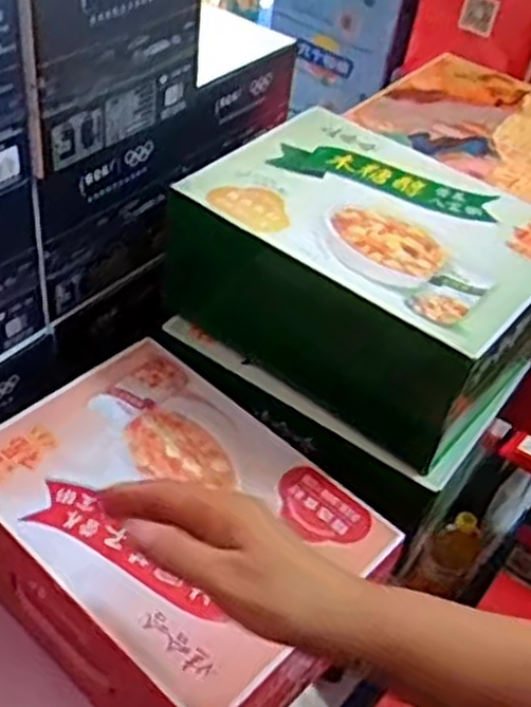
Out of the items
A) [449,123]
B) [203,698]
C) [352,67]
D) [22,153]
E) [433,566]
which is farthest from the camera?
[433,566]

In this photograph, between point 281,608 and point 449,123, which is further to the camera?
point 449,123

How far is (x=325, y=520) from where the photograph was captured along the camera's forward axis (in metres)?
0.60

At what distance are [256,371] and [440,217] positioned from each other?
19.2cm

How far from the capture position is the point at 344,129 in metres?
0.75

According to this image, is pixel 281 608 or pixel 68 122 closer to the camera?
pixel 281 608

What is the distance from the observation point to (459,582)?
1.40m

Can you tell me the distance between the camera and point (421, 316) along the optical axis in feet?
1.88

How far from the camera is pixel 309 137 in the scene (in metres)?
0.73

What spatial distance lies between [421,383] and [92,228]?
28.5 cm

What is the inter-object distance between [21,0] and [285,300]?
27.6cm

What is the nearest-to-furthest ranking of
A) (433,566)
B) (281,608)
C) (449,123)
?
(281,608)
(449,123)
(433,566)

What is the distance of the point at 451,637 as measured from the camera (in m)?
0.41

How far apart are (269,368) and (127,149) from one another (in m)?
0.21

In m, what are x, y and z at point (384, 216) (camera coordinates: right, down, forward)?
(0.092, -0.106, 0.651)

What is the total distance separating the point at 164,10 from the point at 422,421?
348 mm

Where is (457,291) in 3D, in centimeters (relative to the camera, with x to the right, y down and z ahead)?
(13.6, -4.4, 59.9)

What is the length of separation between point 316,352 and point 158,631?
24.2 cm

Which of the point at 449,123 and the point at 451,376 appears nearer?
the point at 451,376

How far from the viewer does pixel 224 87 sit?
2.362 ft

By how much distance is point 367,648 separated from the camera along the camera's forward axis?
0.41 meters

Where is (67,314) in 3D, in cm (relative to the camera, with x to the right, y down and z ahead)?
(-16.7, -3.3, 69.1)

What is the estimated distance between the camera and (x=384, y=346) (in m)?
0.59
